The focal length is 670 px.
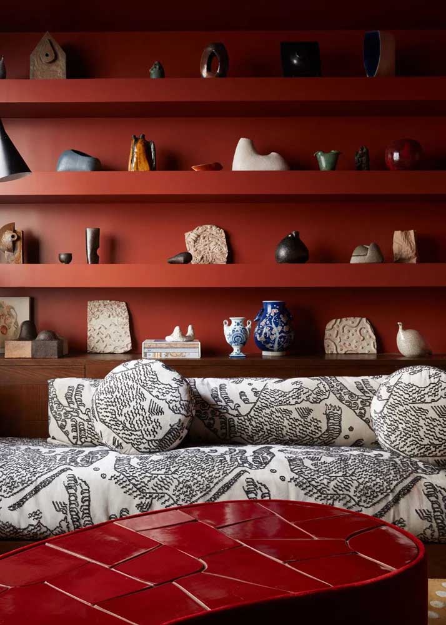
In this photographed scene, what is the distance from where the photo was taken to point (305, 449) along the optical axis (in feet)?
8.16

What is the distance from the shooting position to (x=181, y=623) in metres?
1.16

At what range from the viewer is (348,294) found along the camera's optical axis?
4203 mm

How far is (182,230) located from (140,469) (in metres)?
2.19

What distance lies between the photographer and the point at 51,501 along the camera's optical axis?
2217 mm

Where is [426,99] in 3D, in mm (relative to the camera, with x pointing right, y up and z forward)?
(1174, 1228, 3865)

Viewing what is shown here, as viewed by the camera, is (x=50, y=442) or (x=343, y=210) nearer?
(x=50, y=442)

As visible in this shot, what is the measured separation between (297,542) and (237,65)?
334 centimetres

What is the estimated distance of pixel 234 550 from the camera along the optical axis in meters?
1.50

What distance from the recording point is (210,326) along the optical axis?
422 centimetres

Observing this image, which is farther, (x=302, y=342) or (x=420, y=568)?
(x=302, y=342)

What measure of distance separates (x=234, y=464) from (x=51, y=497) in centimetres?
62

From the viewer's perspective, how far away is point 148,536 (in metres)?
1.61

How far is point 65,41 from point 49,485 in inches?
118

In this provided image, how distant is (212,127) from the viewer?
4199 mm

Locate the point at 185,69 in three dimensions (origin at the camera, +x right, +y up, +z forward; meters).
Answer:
(-0.24, 1.51, 4.18)

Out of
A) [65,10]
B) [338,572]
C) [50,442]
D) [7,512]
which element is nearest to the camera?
[338,572]

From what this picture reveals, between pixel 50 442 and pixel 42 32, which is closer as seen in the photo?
pixel 50 442

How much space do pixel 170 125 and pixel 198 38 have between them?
0.56m

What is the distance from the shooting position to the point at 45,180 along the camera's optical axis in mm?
3936

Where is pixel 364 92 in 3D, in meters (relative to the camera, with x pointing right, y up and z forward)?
(0.82, 1.27, 3.87)

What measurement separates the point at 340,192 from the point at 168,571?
2.92m

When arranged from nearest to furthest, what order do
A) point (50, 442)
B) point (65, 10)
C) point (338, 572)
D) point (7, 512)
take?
point (338, 572)
point (7, 512)
point (50, 442)
point (65, 10)
